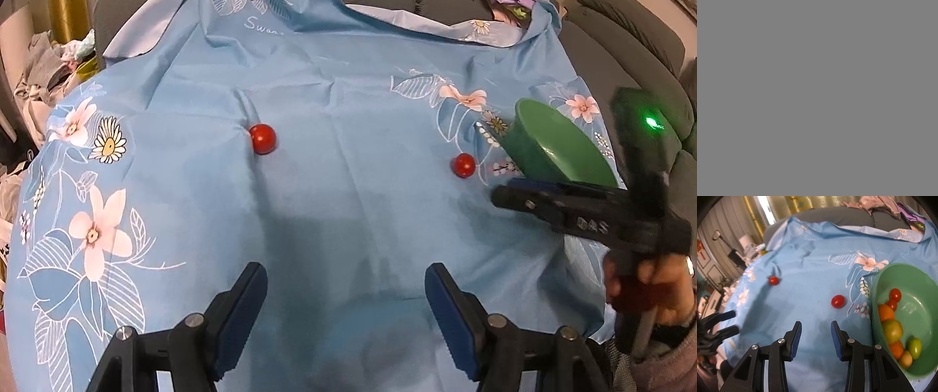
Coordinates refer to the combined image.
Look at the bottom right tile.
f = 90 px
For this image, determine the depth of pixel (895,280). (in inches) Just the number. 5.3
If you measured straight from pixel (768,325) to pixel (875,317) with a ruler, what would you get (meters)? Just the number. 0.222
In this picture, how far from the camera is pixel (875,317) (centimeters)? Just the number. 8.8
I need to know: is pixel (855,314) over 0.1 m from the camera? yes
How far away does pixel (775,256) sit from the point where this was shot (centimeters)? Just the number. 42.4
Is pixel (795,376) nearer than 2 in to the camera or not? no
